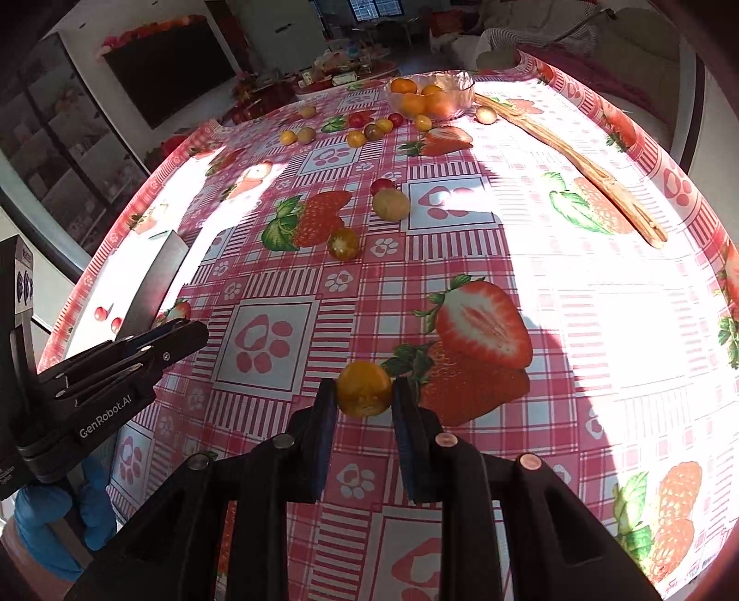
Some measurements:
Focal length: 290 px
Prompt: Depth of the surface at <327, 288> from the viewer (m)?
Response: About 0.191 metres from the camera.

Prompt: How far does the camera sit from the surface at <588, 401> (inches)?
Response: 4.2 inches or so.

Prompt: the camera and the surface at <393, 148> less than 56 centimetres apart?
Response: Yes

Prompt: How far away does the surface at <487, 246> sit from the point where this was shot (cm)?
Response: It's roughly 17.1 centimetres from the lens.

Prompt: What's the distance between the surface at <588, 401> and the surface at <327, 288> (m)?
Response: My estimate is 0.174 metres.

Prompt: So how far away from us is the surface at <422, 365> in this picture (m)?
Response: Close to 0.145 metres.

